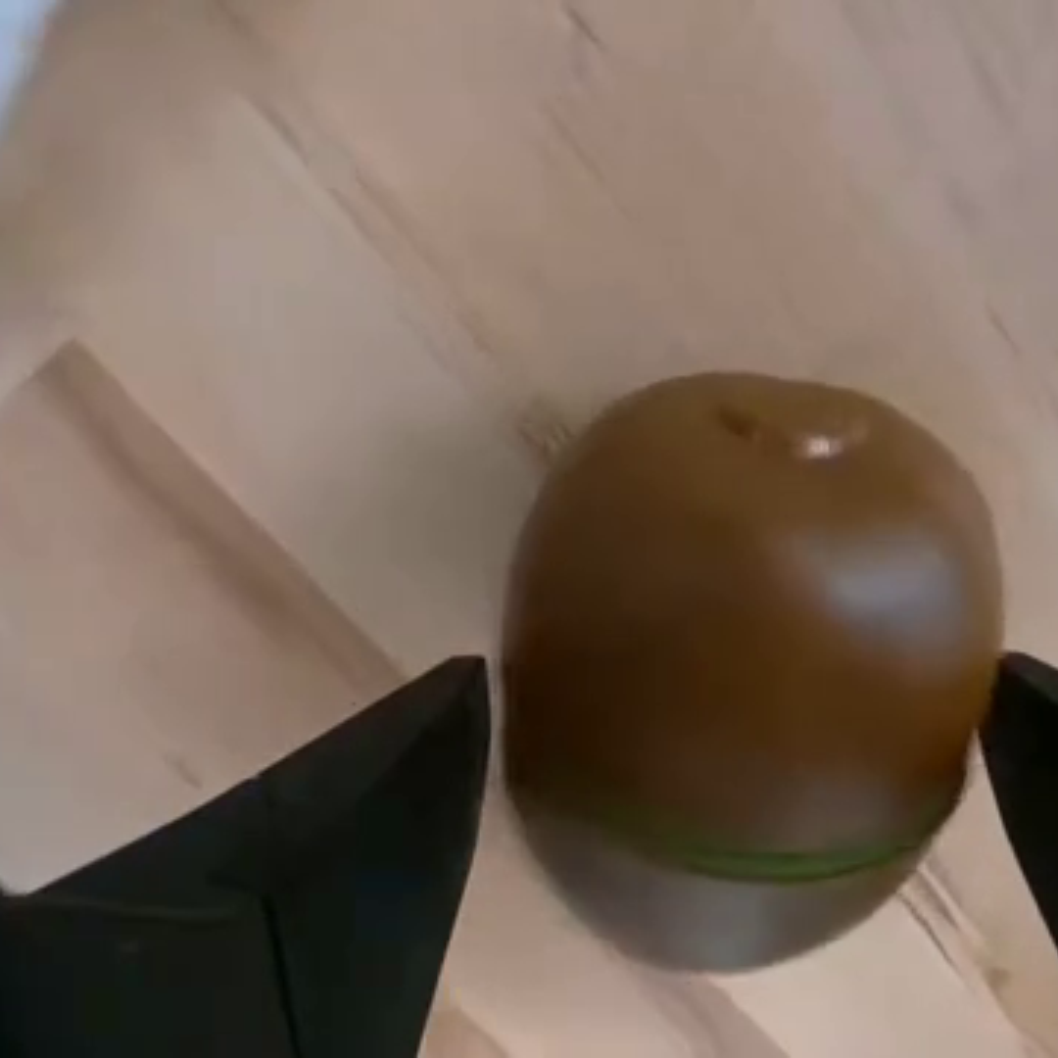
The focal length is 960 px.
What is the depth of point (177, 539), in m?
0.128
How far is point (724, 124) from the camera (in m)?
0.099
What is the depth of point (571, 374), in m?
0.113
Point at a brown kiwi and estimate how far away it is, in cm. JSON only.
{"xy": [747, 589], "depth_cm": 8.8}
